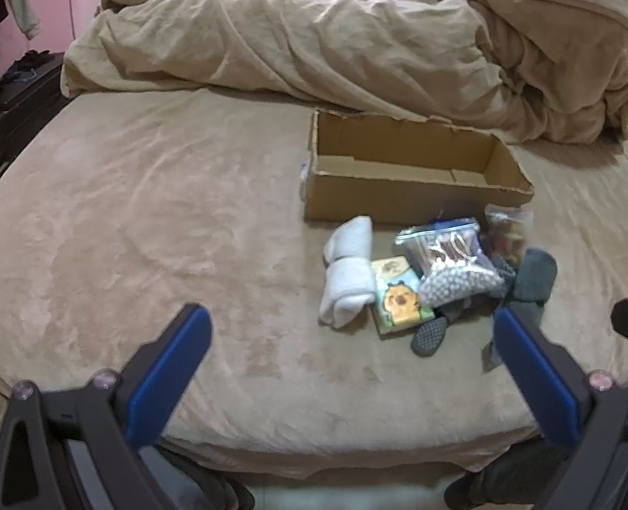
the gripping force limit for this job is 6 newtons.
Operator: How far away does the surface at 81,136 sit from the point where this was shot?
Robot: 42.7cm
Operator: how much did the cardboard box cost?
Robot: can't tell from the photo
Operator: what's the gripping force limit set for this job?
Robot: 6 newtons
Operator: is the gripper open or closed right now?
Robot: the gripper is open, with its two jaws wide apart.
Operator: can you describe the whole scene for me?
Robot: a bed with a beige cover has an open, empty-looking cardboard box on it, with a bunched-up tan blanket behind. in front of the box there's a rolled white cloth, a small card or packet with a cartoon animal, some clear plastic bags and some dark grey fabric items. two gripper jaws with blue pads reach in from the bottom corners.
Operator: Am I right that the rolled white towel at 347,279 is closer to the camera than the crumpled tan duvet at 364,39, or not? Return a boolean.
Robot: true
